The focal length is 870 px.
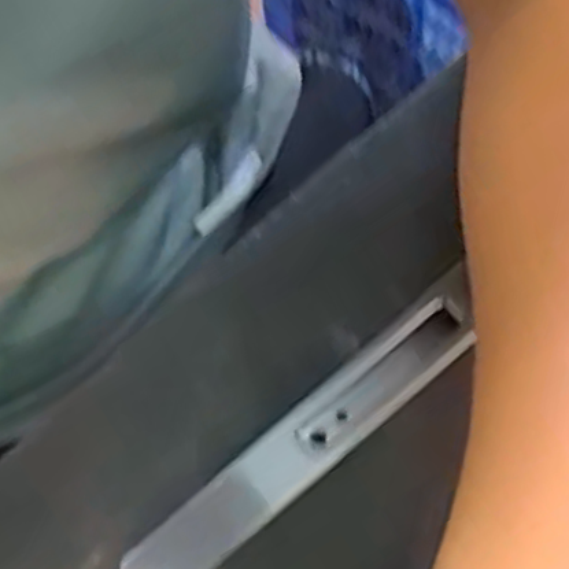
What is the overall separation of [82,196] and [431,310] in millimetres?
154

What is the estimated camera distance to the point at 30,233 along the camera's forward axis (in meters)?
0.375

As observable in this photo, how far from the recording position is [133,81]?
1.152 feet

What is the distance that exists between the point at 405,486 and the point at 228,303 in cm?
10.3

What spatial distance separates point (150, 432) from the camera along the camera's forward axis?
331 millimetres

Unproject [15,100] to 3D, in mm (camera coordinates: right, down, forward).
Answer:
(-97, -64, 334)

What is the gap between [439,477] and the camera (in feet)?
1.067

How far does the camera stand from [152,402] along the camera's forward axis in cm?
33.7

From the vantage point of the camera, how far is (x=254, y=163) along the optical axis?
485 mm

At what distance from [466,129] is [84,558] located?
20.5cm

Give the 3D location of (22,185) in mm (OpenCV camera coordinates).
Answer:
(-104, -37, 361)

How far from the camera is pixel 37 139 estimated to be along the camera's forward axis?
13.85 inches

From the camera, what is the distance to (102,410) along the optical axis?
33.2cm

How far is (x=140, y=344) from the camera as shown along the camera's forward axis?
1.149 ft

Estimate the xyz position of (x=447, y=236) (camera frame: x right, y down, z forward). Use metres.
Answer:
(0.066, -0.018, 0.362)
